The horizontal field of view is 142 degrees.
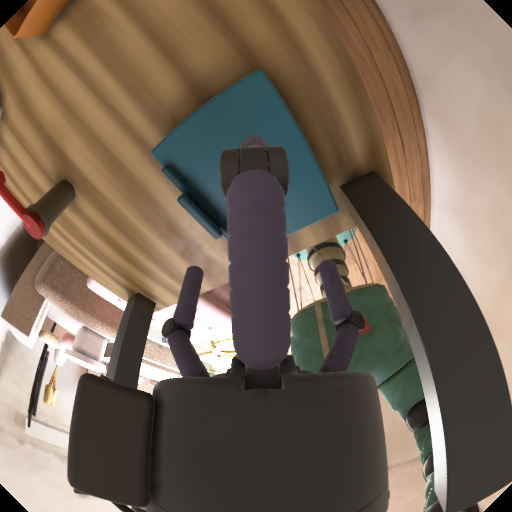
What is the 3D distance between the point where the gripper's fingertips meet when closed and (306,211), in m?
0.095

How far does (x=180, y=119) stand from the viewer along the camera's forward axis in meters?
0.165

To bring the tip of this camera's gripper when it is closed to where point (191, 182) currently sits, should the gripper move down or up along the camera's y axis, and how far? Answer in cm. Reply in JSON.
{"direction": "up", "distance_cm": 5.7}

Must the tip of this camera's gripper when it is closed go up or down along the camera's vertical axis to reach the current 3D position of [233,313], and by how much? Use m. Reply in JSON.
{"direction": "down", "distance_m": 0.024}

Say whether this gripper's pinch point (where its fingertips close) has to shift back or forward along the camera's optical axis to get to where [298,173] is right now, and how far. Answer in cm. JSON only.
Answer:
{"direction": "forward", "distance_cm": 4.3}

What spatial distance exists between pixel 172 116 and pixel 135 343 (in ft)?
1.228

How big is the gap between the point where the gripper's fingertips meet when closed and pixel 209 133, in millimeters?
99

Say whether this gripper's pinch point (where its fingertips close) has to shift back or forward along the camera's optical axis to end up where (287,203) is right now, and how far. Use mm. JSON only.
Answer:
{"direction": "forward", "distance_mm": 66}

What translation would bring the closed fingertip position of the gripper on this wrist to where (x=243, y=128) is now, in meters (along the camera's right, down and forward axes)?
(-0.012, -0.091, 0.013)

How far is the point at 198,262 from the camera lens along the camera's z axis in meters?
0.315

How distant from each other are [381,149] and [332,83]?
0.311 ft

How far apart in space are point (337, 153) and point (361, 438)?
0.234m

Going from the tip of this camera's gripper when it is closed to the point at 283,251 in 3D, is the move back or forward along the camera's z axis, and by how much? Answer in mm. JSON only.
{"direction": "back", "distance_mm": 89}

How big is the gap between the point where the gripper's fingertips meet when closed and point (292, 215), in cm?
9.0

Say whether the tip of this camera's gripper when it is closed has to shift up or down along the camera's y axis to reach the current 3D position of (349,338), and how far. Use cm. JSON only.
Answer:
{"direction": "down", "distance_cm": 5.8}

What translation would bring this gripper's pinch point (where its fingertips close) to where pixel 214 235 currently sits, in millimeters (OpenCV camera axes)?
(-44, -9, 72)

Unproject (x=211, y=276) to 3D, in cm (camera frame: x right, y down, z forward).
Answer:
(-7.5, 3.4, 34.1)

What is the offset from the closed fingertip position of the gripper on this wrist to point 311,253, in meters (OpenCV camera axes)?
(0.233, 0.001, 0.722)

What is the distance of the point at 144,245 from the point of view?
11.26 inches

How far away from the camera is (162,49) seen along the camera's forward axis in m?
0.108
